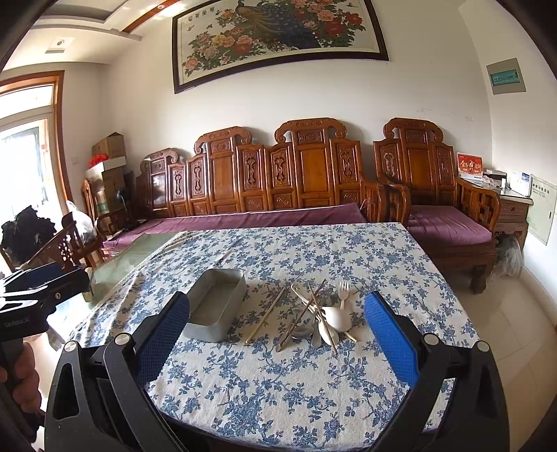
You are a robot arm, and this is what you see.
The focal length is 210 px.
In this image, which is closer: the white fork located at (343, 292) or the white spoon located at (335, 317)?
The nearer one is the white spoon.
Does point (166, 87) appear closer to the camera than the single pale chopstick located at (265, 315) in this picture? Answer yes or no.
no
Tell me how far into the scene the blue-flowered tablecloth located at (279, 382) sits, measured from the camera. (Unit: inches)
About 11.8 inches from the camera.
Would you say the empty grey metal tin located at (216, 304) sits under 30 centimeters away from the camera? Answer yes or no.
no
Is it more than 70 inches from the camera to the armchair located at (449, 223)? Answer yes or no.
no
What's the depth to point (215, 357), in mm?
About 360 millimeters.
